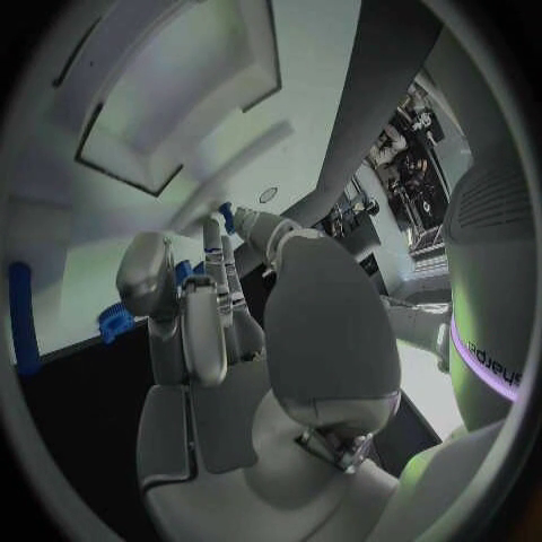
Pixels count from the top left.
1. What is the depth value of the spot at (201, 264) (mm)? A rough figure will do.
195 millimeters
2. Estimate the distance from the camera to the spot at (358, 225). Measure in mm. A rough figure will do.
1390 millimeters
3. How far from the camera would you say the spot at (347, 155) is (mm)? A rough figure will do.
189 millimeters
4. Does the spot at (171, 209) fall at a range of less than 200 millimeters from the camera?
Yes
5. Give me the depth of the spot at (358, 150). Measure in mm. A rough figure will do.
194 millimeters
